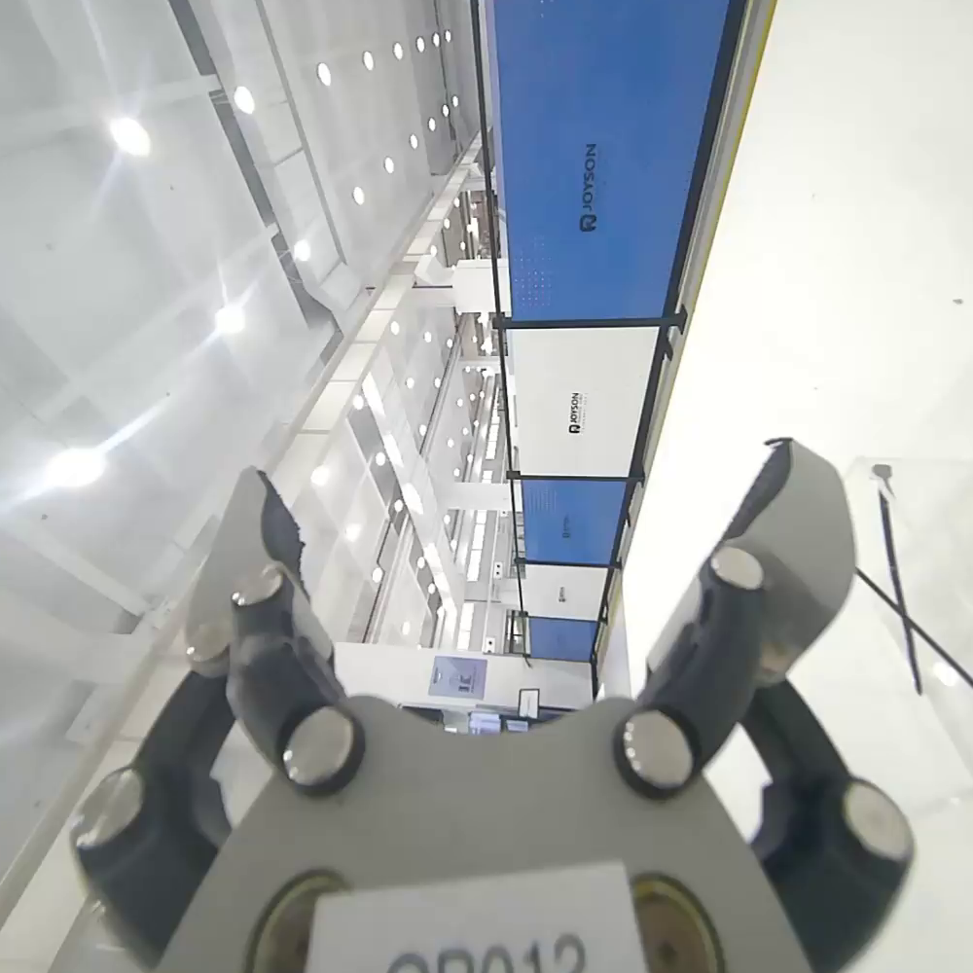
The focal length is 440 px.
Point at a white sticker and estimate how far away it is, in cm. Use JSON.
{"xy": [472, 923], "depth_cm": 4.4}
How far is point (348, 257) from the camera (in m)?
4.124
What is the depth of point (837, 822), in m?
0.062
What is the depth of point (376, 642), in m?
5.042
